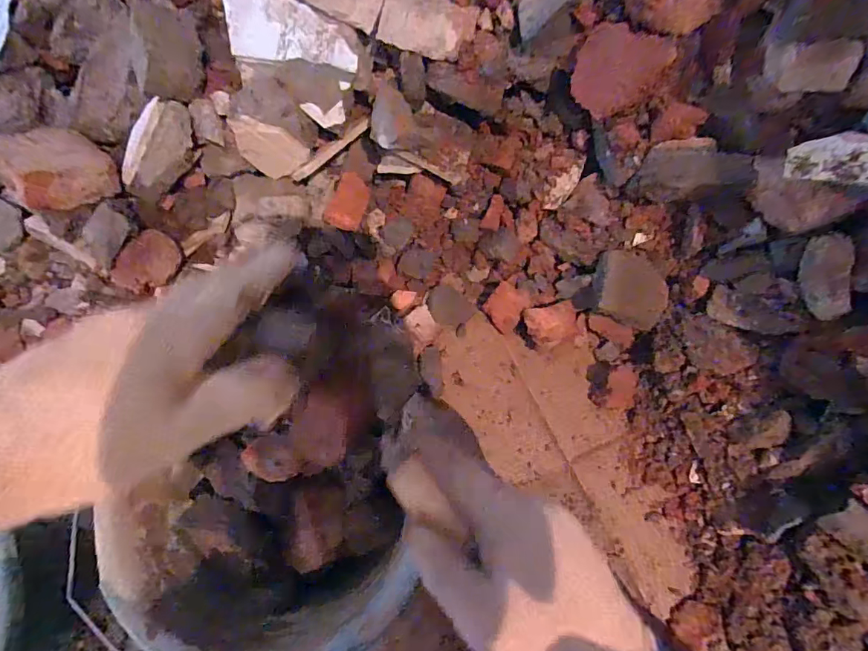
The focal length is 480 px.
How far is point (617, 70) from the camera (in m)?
0.413
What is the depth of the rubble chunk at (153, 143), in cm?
47.4
